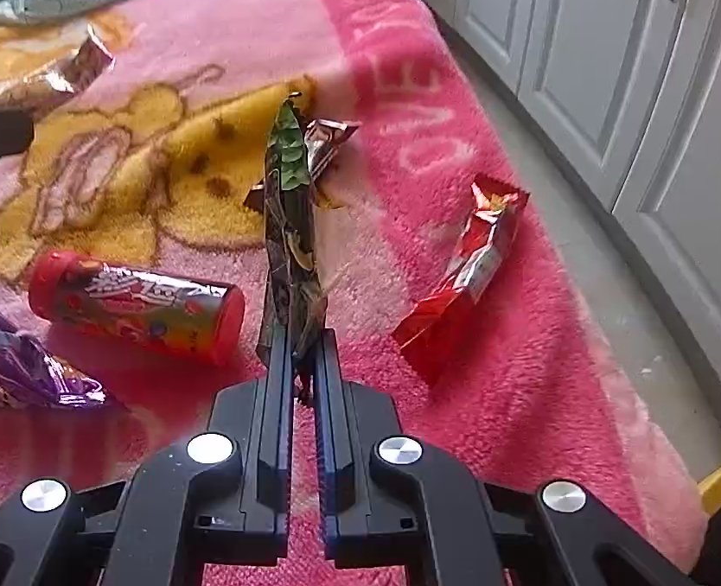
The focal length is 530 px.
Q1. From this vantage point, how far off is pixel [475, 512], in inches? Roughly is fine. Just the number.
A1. 3

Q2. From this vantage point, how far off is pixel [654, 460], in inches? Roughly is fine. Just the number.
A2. 7

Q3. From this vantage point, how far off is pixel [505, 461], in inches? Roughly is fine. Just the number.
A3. 7

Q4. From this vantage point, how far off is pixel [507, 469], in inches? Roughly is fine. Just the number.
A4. 7

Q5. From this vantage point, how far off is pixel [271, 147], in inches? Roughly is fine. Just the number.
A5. 5

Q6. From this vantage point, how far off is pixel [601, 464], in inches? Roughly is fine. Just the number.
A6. 7

